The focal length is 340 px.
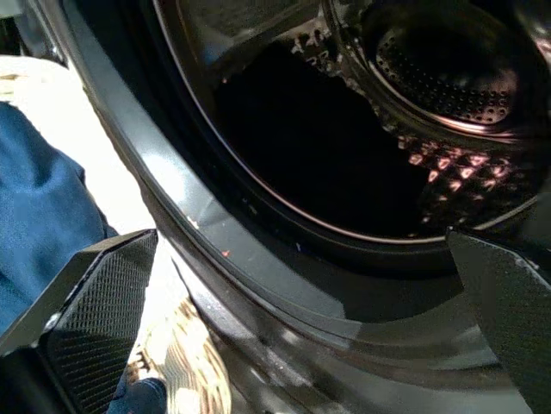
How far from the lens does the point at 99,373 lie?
0.240 ft

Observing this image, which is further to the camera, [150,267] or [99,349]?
[150,267]

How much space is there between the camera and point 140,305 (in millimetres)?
95

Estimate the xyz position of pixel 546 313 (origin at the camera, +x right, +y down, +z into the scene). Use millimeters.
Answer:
(55, 22, 68)

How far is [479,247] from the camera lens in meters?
0.088

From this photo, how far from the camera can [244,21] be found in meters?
0.401

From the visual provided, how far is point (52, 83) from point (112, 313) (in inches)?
11.15

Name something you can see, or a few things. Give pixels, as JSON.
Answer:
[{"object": "perforated drum", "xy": [447, 68]}]

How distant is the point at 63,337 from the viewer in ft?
0.204

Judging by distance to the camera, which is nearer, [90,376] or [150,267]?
[90,376]

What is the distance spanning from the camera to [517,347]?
7.6cm

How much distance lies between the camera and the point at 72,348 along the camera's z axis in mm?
65

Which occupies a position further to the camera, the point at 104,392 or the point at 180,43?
the point at 180,43

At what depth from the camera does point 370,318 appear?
0.167 meters

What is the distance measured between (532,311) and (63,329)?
95 millimetres

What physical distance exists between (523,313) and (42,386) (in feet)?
0.318

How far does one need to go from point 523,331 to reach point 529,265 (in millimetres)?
15

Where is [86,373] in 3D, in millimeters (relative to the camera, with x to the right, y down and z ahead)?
(-39, 35, 69)
